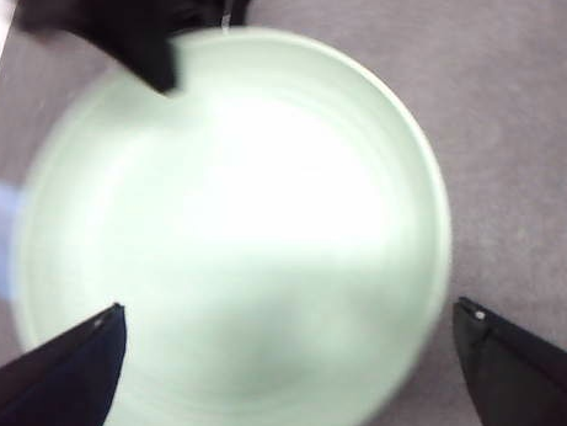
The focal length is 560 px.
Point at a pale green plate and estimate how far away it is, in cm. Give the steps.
Position in the image: (258, 208)
Endpoints: (101, 82), (366, 419)
Span in pixels = sqrt((366 - 101)^2 + (419 - 82)^2) = 429 px
Actual span: about 19.0 cm
Distance from the camera = focal length * actual span / span in pixels = 560 * 19.0 / 429 = 24.8 cm
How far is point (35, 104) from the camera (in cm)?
67.2
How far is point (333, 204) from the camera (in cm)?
26.0
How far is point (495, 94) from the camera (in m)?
0.349
